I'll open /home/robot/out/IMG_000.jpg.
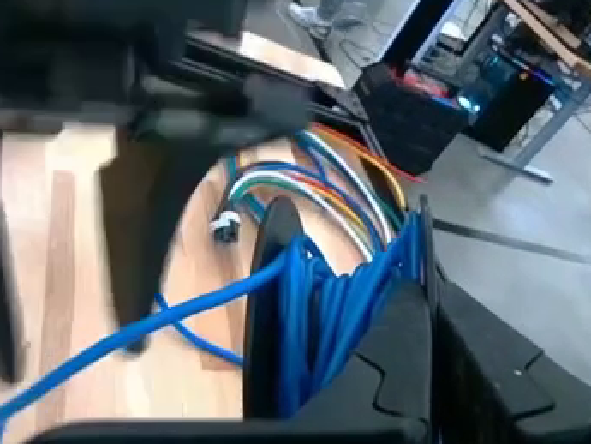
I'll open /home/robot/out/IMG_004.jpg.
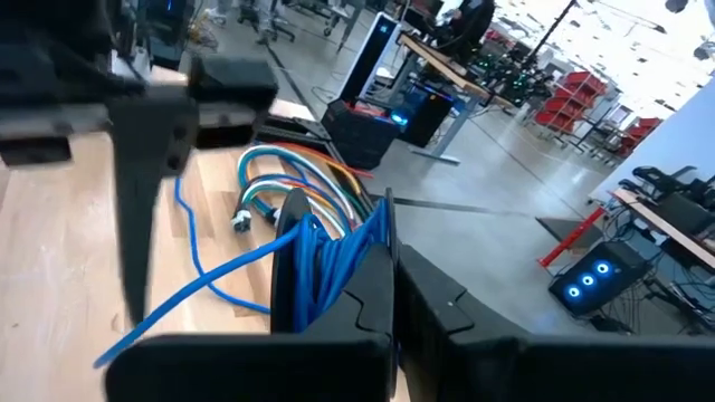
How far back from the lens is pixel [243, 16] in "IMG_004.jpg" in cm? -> Approximately 364.4 centimeters.
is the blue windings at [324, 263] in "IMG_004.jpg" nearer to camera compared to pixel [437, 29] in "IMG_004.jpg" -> Yes.
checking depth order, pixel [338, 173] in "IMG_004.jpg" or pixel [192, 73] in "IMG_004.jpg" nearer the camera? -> Pixel [192, 73] in "IMG_004.jpg".
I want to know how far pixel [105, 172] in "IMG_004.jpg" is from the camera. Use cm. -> Approximately 39.1 centimeters.
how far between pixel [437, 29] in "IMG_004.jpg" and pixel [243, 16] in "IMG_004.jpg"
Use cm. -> Approximately 195.3 centimeters.
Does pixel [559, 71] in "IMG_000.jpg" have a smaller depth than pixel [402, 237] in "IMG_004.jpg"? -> No.
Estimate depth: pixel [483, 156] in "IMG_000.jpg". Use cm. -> Approximately 308.9 centimeters.
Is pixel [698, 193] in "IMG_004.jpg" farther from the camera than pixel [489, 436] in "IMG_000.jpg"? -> Yes.
